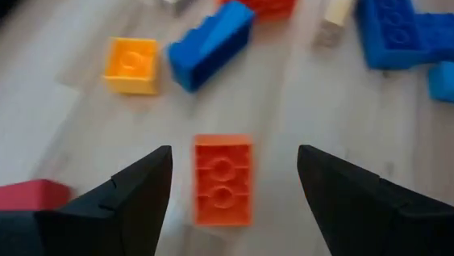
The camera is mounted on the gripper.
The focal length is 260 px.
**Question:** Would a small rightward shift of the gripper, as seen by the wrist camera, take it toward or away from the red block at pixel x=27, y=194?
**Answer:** away from

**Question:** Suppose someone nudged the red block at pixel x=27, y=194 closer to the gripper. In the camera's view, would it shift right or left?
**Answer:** right

